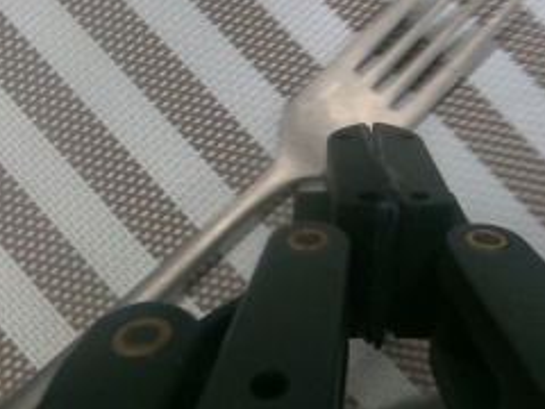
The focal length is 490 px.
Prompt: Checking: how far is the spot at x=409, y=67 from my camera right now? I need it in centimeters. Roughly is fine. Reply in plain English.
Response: The spot at x=409, y=67 appears at a camera distance of 11 cm.

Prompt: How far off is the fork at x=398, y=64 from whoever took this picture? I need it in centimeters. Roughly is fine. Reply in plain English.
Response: Along the camera's viewing axis, the fork at x=398, y=64 is 11 cm out.

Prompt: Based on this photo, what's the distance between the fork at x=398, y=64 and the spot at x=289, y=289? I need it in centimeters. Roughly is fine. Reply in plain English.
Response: A string stretched from the fork at x=398, y=64 to the spot at x=289, y=289 would measure 7 cm.

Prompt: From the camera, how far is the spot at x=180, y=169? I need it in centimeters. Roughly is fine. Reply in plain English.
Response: In camera coordinates, the spot at x=180, y=169 has a depth of 11 cm.

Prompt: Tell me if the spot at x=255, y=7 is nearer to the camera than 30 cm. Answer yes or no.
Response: yes

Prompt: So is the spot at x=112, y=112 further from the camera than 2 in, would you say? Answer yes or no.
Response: yes

